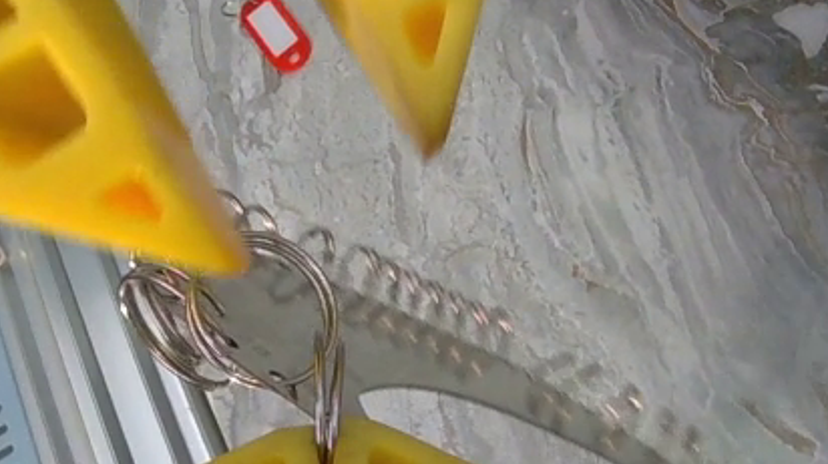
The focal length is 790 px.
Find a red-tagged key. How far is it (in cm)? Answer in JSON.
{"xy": [274, 29], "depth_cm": 38.8}
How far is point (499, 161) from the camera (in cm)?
33.0
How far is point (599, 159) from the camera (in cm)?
31.4
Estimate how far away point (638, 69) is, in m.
0.32
